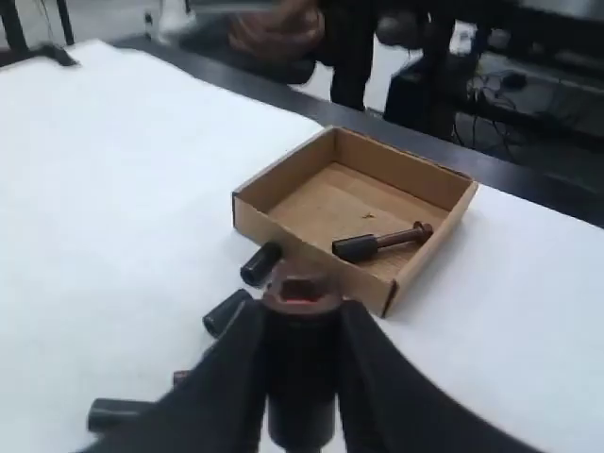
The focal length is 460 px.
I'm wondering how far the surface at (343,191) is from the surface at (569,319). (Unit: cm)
Approx. 21 centimetres.

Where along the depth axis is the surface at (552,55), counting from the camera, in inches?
Approx. 98 inches.

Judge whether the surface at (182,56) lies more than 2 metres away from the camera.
Nope.

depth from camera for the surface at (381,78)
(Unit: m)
Approx. 2.38 metres.

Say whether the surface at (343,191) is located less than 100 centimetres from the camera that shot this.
Yep.

